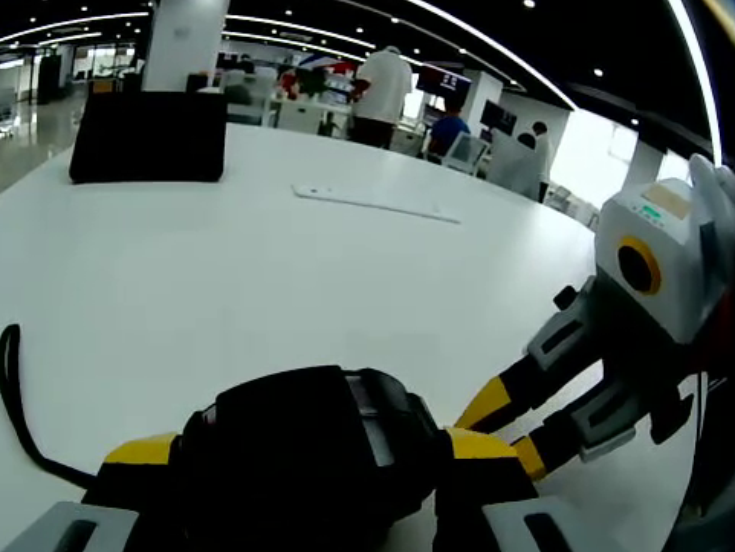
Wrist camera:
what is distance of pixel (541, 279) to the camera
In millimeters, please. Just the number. 425
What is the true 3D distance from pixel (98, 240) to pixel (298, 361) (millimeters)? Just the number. 213
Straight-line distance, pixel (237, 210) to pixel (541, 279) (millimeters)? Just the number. 414
